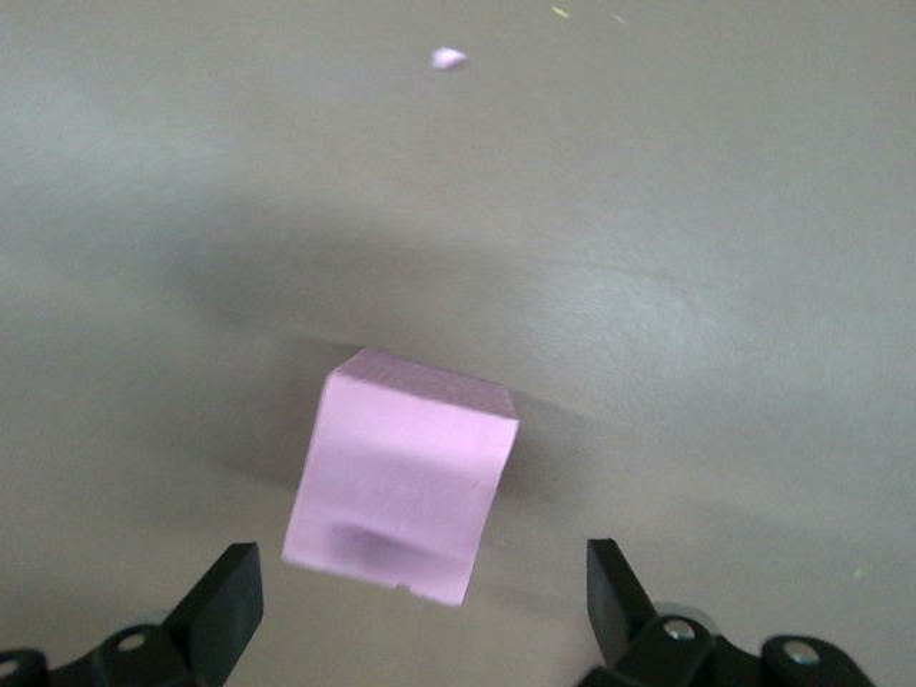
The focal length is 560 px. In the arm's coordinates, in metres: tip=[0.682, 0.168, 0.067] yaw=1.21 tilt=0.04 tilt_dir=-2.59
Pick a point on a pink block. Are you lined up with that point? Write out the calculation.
Pink block: pixel (411, 437)
Where the gripper would land: (426, 537)
Error right in the image ≈ -0.004 m
Error up in the image ≈ 0.033 m
Image right, in the arm's axes = (cos(yaw), sin(yaw)) = (cos(1.21), sin(1.21)) = (0.353, 0.936)
Image up, in the arm's axes = (-sin(yaw), cos(yaw)) = (-0.936, 0.353)
Move = error right × image right + error up × image up = -0.004 × (0.353, 0.936) + 0.033 × (-0.936, 0.353) = (-0.032, 0.008) m
Goal = tip + move = (0.682, 0.168) + (-0.032, 0.008) = (0.650, 0.176) m
Length of the move = √((-0.032)² + 0.008²) = 0.033 m
Lined up (within 0.02 m)? 0.033 ≥ 0.02, so no
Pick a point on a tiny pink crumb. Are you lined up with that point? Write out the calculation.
Tiny pink crumb: pixel (447, 57)
Where the gripper would land: (426, 537)
Error right in the image ≈ 0.006 m
Error up in the image ≈ 0.166 m
Image right, in the arm's axes = (cos(yaw), sin(yaw)) = (cos(1.21), sin(1.21)) = (0.353, 0.936)
Image up, in the arm's axes = (-sin(yaw), cos(yaw)) = (-0.936, 0.353)
Move = error right × image right + error up × image up = 0.006 × (0.353, 0.936) + 0.166 × (-0.936, 0.353) = (-0.153, 0.064) m
Goal = tip + move = (0.682, 0.168) + (-0.153, 0.064) = (0.529, 0.232) m
Length of the move = √((-0.153)² + 0.064²) = 0.166 m
Lined up (within 0.02 m)? 0.166 ≥ 0.02, so no
